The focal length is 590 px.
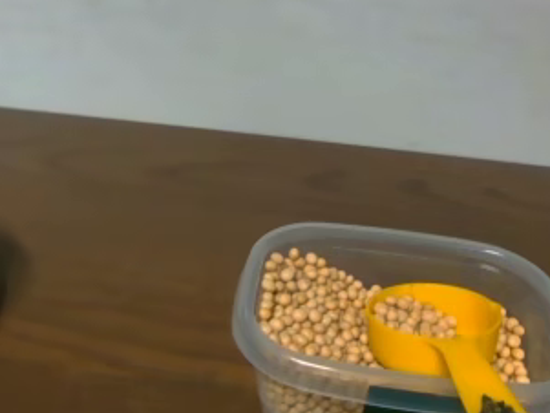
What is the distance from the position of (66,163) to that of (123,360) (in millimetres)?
259

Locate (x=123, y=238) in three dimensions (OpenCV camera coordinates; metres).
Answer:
(-0.112, 0.024, 0.441)

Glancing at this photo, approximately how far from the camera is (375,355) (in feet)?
0.917

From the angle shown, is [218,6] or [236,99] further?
[236,99]

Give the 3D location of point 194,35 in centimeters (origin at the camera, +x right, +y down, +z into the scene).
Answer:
(-7.8, -16.7, 58.5)

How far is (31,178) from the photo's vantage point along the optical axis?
0.507m

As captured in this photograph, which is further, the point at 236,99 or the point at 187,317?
the point at 236,99

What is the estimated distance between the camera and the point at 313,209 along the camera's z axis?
0.502 meters

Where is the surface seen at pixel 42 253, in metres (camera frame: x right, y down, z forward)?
(-0.163, 0.033, 0.416)

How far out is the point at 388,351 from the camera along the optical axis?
27.4 cm

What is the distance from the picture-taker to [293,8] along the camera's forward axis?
1.858 feet

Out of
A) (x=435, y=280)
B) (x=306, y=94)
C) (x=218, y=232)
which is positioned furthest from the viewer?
(x=306, y=94)

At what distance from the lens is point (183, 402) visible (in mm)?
311

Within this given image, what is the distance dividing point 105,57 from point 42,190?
17.8cm

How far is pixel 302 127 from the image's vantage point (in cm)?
62.2

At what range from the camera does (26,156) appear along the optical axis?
540 mm

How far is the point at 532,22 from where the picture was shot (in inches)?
21.89

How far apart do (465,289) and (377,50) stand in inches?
12.88

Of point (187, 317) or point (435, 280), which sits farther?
point (187, 317)

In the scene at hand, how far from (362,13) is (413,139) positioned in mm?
140

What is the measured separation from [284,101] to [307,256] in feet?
1.026

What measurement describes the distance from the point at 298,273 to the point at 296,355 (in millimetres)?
78

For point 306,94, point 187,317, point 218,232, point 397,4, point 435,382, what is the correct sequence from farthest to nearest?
1. point 306,94
2. point 397,4
3. point 218,232
4. point 187,317
5. point 435,382
